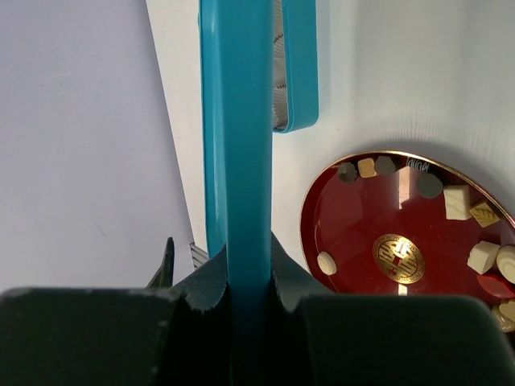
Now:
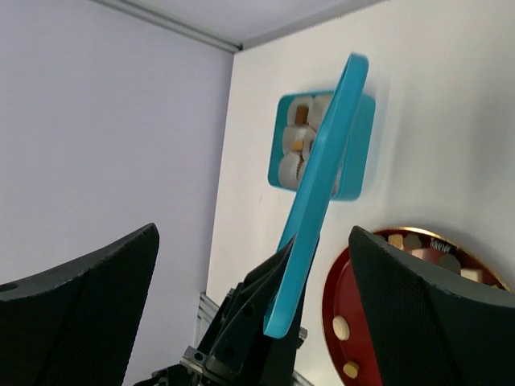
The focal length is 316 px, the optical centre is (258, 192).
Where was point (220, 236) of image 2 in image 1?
[190, 185]
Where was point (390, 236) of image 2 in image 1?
[360, 162]
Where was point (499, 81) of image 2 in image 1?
out of view
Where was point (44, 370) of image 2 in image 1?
on the gripper
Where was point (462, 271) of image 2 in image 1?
[445, 191]
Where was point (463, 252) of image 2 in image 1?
[443, 169]
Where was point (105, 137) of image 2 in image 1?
[15, 114]
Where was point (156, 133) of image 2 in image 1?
[76, 91]
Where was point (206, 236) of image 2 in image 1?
[177, 188]
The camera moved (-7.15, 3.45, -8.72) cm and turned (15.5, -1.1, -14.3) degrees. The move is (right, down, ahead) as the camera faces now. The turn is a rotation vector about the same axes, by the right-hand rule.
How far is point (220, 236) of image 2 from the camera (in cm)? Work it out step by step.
In image 1: (190, 185)
Lens distortion: small
Corrected for the turn = (190, 185) rotated by (-15.5, 1.1, 14.3) degrees = (188, 255)
Disparity in x = 188 − 220 = -32 px
Pixels from centre = 188 − 258 = -70 px
Depth = (focal length × move right − pixels from centre × move ahead) / disparity = (316 × (-7.15) − (-70) × (-8.72)) / (-32) = (-2259.4 − 610.4) / (-32) = -2869.8 / (-32) = 89.7 cm
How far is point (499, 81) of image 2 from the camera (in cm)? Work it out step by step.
In image 1: out of view, so can't triangulate
Estimated depth ≈ 38.7 cm
